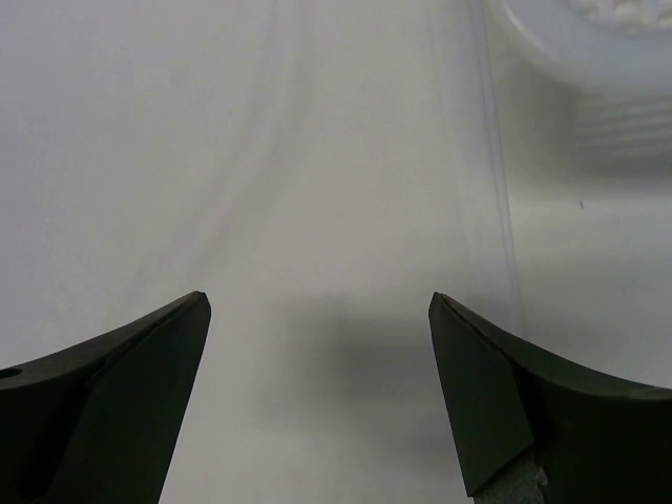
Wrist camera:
I want to know how far the surface at column 318, row 67 is from the camera. Tell me briefly. 8.3 inches, roughly.
How far away from the viewer does the surface at column 66, row 24 sit? Answer in a sentence. It's 9.7 inches away.
Need depth of the surface at column 324, row 324 from the camera. Tell me briefly. Close to 8.8 inches.
How far away from the viewer does the surface at column 271, row 59 sit? Tell me briefly. Estimated at 8.5 inches.
Please report the distance between the lens and the surface at column 544, row 22. Answer in a sentence. The camera is 7.2 inches from the surface at column 544, row 22.
What distance is the surface at column 200, row 260 from the camera at? Tell me briefly. Maybe 9.4 inches.
What depth does the camera see the surface at column 345, row 302 at? Tell me briefly. Maybe 8.6 inches.
